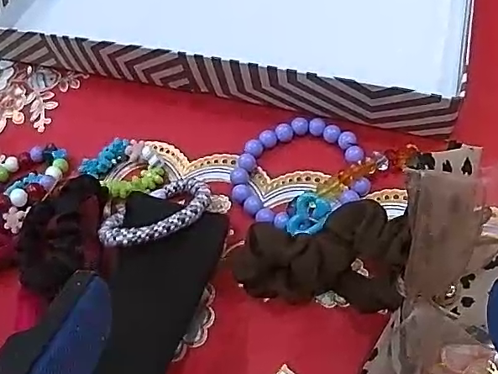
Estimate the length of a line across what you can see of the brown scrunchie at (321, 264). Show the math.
Actual span: about 6.5 cm
Edge pixels: (246, 240), (406, 260)
Apparent span = sqrt((406 - 246)^2 + (260 - 240)^2) = 161 px
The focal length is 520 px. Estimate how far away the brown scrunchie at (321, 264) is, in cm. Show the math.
Distance from the camera = focal length * actual span / apparent span = 520 * 6.5 / 161 = 21.0 cm
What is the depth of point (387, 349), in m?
0.199
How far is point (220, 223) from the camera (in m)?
0.231
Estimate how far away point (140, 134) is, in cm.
29.1
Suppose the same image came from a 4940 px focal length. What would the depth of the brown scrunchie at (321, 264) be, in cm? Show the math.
Distance from the camera = focal length * actual span / apparent span = 4940 * 6.5 / 161 = 199.4 cm
